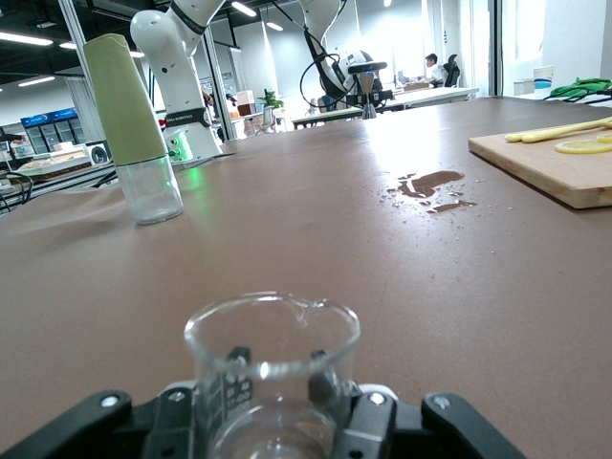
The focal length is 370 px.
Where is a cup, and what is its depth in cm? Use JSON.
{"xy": [273, 353], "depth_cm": 17.2}
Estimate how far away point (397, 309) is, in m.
0.21
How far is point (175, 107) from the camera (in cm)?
102.3
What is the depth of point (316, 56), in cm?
102.8
